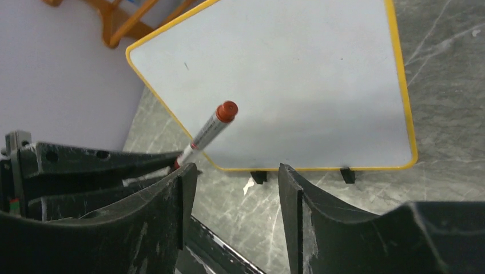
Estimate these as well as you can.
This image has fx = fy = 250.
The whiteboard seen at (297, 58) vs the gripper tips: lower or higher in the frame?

Higher.

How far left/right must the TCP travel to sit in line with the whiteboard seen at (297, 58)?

2.3 inches right.

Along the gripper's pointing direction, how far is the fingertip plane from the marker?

Around 0.3 inches.

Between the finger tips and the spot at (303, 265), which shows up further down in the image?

The spot at (303, 265).

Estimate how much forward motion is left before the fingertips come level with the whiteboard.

Around 6.2 inches.

